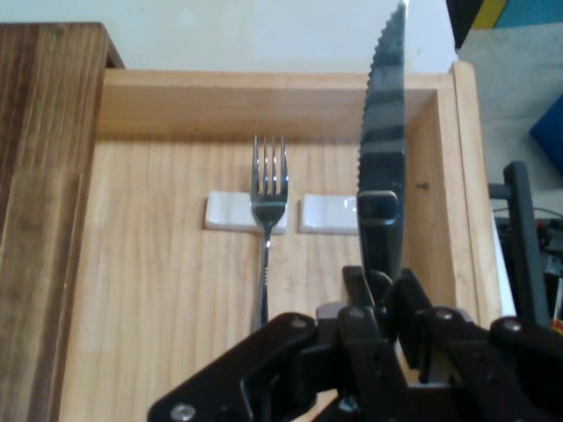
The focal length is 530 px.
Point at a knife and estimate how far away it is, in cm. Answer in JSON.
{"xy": [380, 198], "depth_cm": 17.1}
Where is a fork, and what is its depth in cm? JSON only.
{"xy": [268, 200], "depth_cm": 46.5}
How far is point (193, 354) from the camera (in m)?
0.446
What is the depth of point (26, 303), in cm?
35.3
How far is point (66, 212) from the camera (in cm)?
37.7
